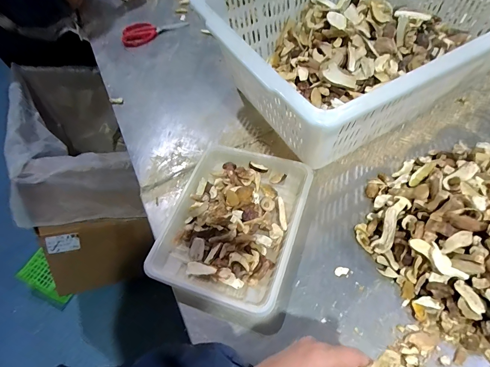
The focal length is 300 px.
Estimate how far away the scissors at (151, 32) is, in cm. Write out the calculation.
Opposite edges: (123, 44), (188, 22)
Real span across the view ≈ 18.0 cm
Apparent span = sqrt((188 - 123)^2 + (44 - 22)^2) = 69 px
Depth = focal length * real span / apparent span = 300 * 18.0 / 69 = 78.3 cm
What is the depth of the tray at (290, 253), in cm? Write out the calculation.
Opposite edges: (264, 154), (204, 310)
Real span across the view ≈ 27.0 cm
Apparent span = sqrt((264 - 204)^2 + (310 - 154)^2) = 167 px
Depth = focal length * real span / apparent span = 300 * 27.0 / 167 = 48.5 cm
